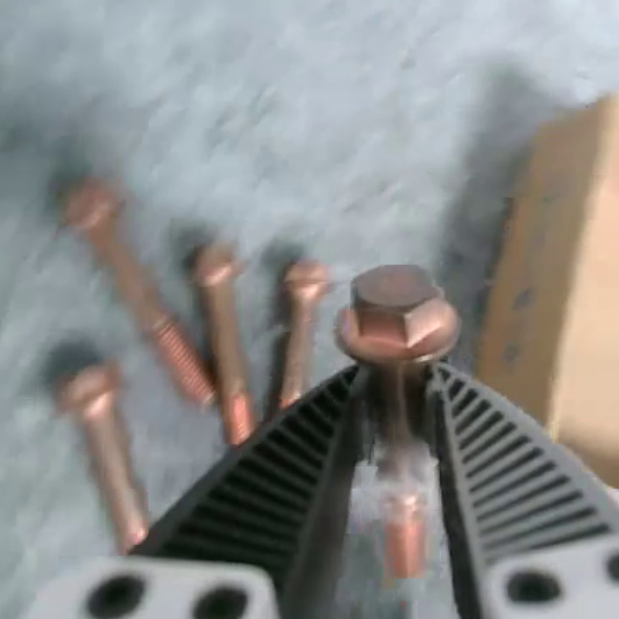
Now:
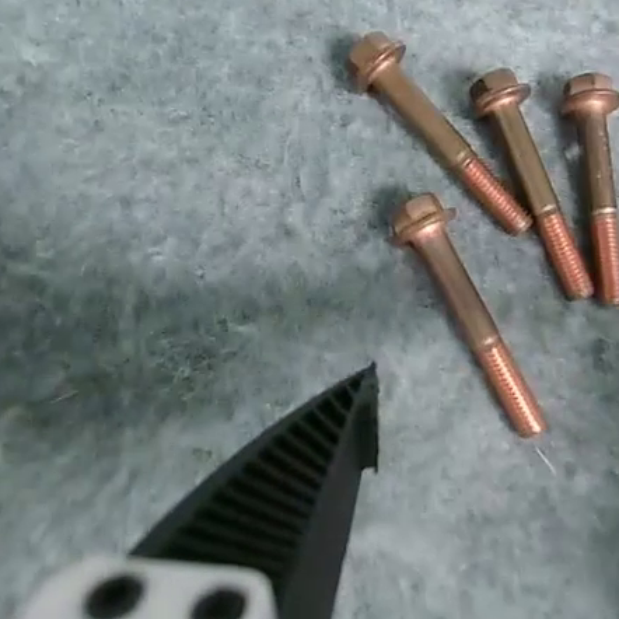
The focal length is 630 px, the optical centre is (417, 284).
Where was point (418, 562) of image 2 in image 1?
out of view
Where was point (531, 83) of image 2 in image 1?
[256, 254]
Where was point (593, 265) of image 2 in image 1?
hidden
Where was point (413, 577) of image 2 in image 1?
out of view
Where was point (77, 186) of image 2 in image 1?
out of view
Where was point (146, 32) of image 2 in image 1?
out of view
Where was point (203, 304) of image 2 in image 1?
out of view
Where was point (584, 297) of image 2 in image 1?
hidden
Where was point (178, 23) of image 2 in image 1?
out of view
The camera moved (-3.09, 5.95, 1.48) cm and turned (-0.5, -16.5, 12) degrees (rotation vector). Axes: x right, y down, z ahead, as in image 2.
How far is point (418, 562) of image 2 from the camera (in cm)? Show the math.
In image 1: out of view, so can't triangulate
Depth by eye ≈ 16.5 cm
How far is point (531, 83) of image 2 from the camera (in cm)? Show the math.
In image 1: (256, 254)
Lens distortion: small
Corrected for the turn = (256, 254) rotated by (0.5, 16.5, -12) degrees = (436, 264)
Shift in y = 264 − 83 = 181 px
Pixels from centre = 264 − 284 = -20 px
Depth = (focal length × move down − pixels from centre × move ahead) ÷ shift = (630 × 5.95 − (-20) × 1.48) ÷ 181 = (3748.5 − (-29.6)) ÷ 181 = 3778.1 ÷ 181 = 20.9 cm
